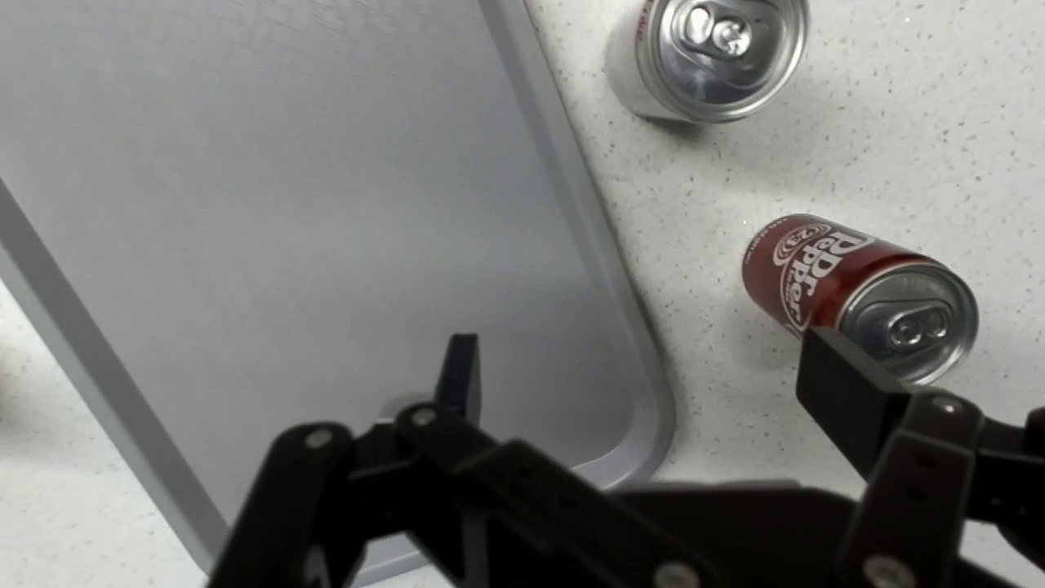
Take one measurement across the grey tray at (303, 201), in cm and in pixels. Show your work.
Actual size ≈ 30.7 cm
Edge pixels: (21, 303), (592, 185)
Apparent size = √((592 - 21)² + (303 - 185)²) = 583 px
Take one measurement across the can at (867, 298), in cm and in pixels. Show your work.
Actual size ≈ 10.9 cm
Edge pixels: (748, 247), (972, 343)
Apparent size = √((972 - 748)² + (343 - 247)²) = 244 px
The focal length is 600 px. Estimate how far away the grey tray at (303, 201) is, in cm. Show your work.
Distance = focal length × actual size / apparent size = 600 × 30.7 / 583 = 31.6 cm
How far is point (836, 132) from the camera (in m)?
0.307
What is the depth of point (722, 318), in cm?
33.7
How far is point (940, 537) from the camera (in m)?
0.074
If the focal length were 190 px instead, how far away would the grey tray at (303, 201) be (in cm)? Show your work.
Distance = focal length × actual size / apparent size = 190 × 30.7 / 583 = 10.0 cm
